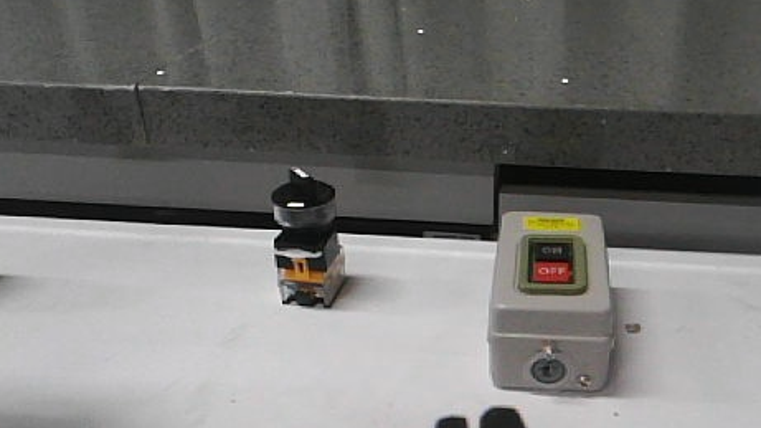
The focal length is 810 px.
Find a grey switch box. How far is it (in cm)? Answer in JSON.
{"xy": [550, 334], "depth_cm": 37.5}
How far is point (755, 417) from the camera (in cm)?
37.9
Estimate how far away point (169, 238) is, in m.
0.53
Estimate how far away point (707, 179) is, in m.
0.51
